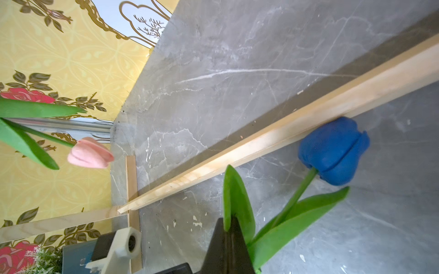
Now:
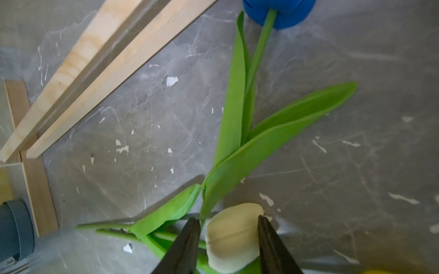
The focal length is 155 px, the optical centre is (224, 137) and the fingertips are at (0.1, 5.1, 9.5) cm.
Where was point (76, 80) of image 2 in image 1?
[180, 186]
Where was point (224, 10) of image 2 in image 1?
[272, 157]
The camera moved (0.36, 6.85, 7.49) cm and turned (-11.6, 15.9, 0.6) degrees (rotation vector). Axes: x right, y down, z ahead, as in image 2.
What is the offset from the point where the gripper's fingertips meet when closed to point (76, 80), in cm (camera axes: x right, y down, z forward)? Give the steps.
In image 1: (180, 186)
Lens distortion: small, but non-square pixels can throw off triangulation
Depth by eye: about 14.2 cm
Right of the camera: about -13.7 cm
Down from the camera: about -5.0 cm
Offset = (right, down, depth) - fingertips = (-13.7, -5.0, 14.2) - (0.1, 5.1, 9.5) = (-13.8, -10.1, 4.7) cm
Would the fingertips close on that exact spot? no
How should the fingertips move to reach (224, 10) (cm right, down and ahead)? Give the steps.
In image 1: (272, 157)
Lens distortion: small, but non-square pixels can throw off triangulation
Depth by eye: about 11.1 cm
Right of the camera: about 0.0 cm
Down from the camera: about -8.6 cm
Offset = (right, down, depth) - fingertips = (0.0, -8.6, 11.1) - (0.1, 5.1, 9.5) = (-0.1, -13.7, 1.6) cm
Would the fingertips close on that exact spot? no
